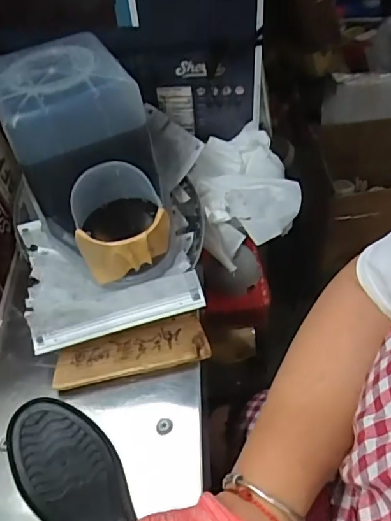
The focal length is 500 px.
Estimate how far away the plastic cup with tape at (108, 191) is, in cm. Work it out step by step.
Endpoints: (91, 167), (141, 268)
Actual size: about 11.1 cm
Size in the image = sqrt((141 - 91)^2 + (268 - 167)^2) = 113 px
Distance from the camera = focal length * actual size / size in the image = 500 * 11.1 / 113 = 49.1 cm
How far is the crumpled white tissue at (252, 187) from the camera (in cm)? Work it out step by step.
Endpoints: (208, 138), (274, 238)
Actual size: about 15.6 cm
Size in the image = sqrt((274 - 208)^2 + (238 - 138)^2) = 120 px
Distance from the camera = focal length * actual size / size in the image = 500 * 15.6 / 120 = 65.0 cm
